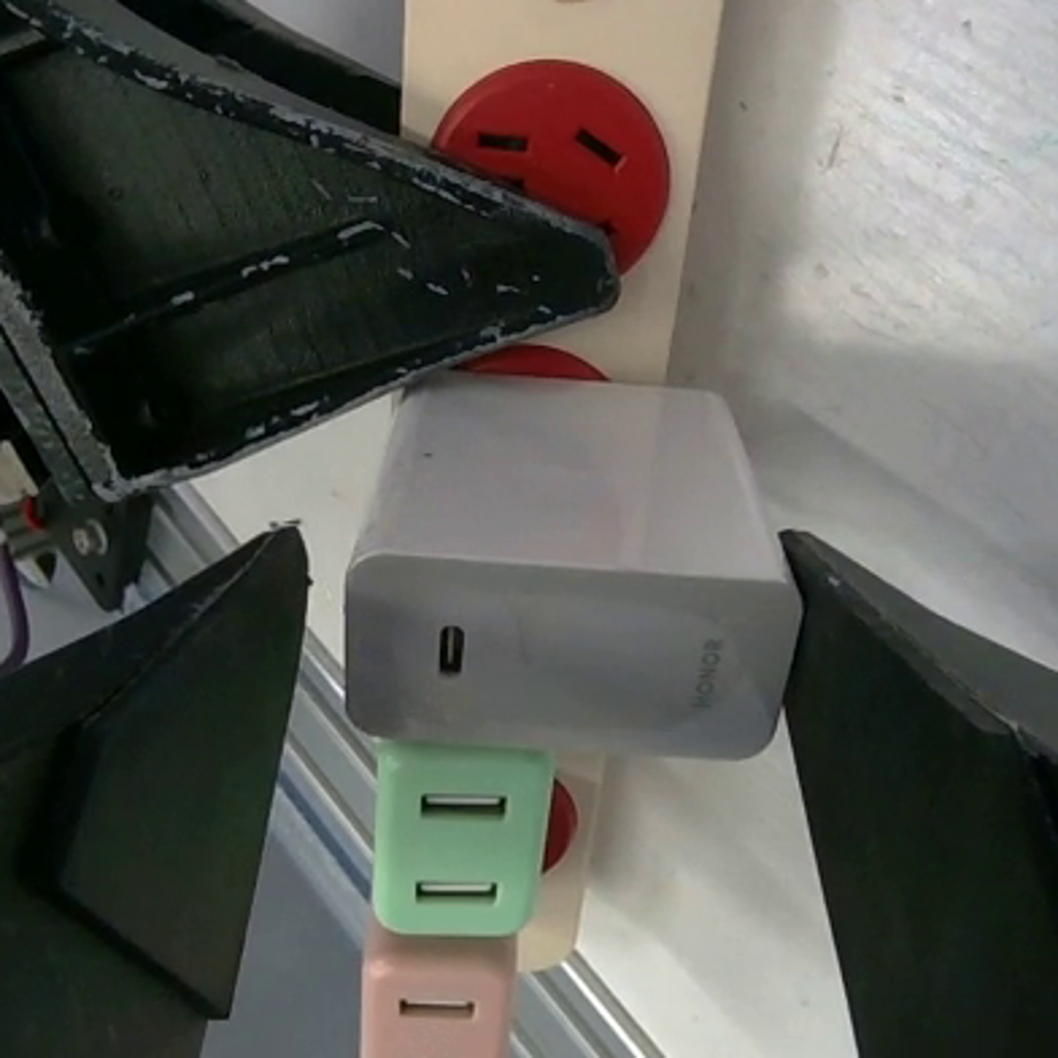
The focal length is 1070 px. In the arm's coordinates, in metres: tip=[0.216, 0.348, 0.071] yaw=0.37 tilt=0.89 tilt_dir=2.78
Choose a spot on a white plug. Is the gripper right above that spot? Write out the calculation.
White plug: pixel (568, 584)
Where the gripper would land: (535, 554)
Error right in the image ≈ 0.022 m
Error up in the image ≈ 0.009 m (as if seen from straight overhead; perspective puts the point's pixel below the landing spot)
Image right, in the arm's axes = (cos(yaw), sin(yaw)) = (cos(0.37), sin(0.37)) = (0.932, 0.362)
Image up, in the arm's axes = (-sin(yaw), cos(yaw)) = (-0.362, 0.932)
Move = error right * image right + error up * image up = 0.022 * (0.932, 0.362) + 0.009 * (-0.362, 0.932) = (0.017, 0.016) m
Goal = tip + move = (0.216, 0.348) + (0.017, 0.016) = (0.233, 0.364) m
Length of the move = sqrt(0.017^2 + 0.016^2) = 0.023 m
Lined up (within 0.02 m)? 0.023 >= 0.02, so no
